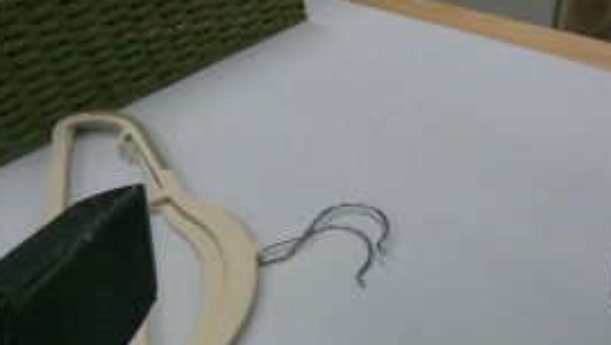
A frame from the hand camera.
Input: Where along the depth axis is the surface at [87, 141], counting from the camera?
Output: 428 millimetres.
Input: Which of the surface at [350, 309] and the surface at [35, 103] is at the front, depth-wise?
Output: The surface at [350, 309].
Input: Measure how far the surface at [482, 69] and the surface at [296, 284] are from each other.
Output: 273 millimetres.
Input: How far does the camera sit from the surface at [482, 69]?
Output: 432 millimetres.
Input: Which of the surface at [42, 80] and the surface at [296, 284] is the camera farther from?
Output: The surface at [42, 80].
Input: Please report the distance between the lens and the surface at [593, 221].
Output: 281 millimetres.
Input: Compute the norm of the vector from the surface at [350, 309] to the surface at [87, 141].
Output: 283 millimetres.
